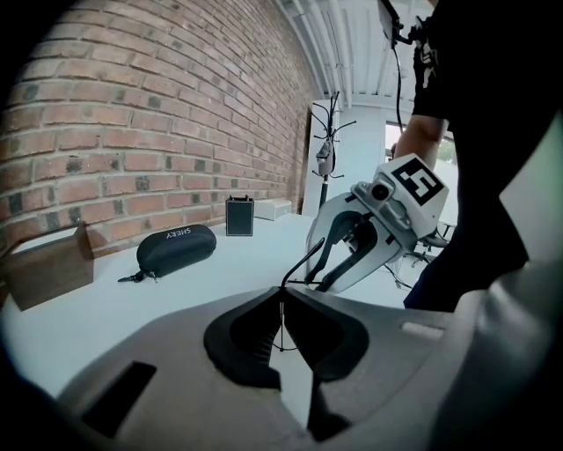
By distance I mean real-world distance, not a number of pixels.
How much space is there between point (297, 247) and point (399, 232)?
0.289 metres

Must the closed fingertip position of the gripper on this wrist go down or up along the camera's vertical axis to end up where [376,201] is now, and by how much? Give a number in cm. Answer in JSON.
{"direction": "up", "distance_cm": 7.7}

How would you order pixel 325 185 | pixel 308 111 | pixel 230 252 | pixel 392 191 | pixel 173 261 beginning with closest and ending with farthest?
pixel 392 191 < pixel 173 261 < pixel 230 252 < pixel 325 185 < pixel 308 111

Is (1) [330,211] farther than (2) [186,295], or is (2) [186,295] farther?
(2) [186,295]

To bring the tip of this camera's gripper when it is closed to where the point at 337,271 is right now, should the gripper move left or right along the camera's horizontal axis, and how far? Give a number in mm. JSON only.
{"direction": "right", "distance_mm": 41}

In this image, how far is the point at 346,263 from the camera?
4.36 inches

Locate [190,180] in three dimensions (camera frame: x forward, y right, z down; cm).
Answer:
(39.1, -30.8, -14.3)

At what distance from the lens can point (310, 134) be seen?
4.637ft

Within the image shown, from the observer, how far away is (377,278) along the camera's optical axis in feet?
0.814

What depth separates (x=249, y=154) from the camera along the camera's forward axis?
2.056 ft

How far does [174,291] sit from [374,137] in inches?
121.31

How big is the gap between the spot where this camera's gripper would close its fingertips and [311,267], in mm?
23

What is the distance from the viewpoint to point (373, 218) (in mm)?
131

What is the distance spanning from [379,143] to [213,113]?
278.9 cm

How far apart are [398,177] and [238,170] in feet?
1.999

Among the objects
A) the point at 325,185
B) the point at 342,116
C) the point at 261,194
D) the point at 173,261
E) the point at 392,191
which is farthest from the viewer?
the point at 342,116

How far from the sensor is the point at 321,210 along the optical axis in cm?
14.0

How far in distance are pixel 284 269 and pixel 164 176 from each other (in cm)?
42.6

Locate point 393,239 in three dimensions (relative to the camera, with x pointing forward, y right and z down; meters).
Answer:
(0.119, 0.123, 0.019)

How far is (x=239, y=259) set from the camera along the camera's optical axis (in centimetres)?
29.6

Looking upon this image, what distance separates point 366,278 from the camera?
0.250 meters

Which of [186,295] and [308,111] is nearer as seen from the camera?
[186,295]

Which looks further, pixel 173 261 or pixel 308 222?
pixel 308 222

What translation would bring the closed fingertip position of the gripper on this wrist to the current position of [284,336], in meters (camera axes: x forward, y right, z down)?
(0.032, -0.003, 0.095)

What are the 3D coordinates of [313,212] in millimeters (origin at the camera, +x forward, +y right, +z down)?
(1377, 343, -99)

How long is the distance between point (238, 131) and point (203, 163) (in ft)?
0.792

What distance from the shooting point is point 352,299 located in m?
0.196
